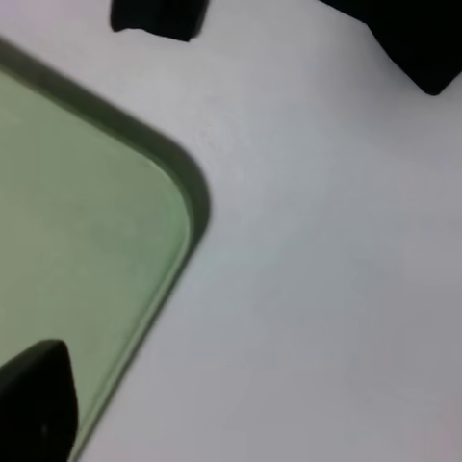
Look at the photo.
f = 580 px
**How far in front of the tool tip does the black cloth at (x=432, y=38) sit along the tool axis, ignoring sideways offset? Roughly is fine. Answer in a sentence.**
It's 137 mm.

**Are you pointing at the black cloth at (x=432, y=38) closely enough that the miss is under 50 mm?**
No

